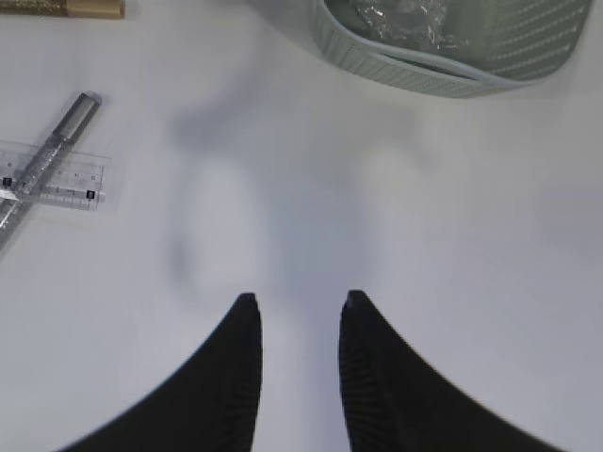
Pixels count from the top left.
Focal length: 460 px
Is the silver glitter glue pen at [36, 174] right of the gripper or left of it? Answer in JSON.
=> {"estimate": "left"}
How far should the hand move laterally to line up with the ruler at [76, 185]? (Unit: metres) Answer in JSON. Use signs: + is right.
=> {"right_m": -0.141}
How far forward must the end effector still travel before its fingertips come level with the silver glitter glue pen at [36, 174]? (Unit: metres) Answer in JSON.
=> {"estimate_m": 0.180}
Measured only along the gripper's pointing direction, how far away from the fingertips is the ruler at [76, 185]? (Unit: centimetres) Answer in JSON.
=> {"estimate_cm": 18.5}
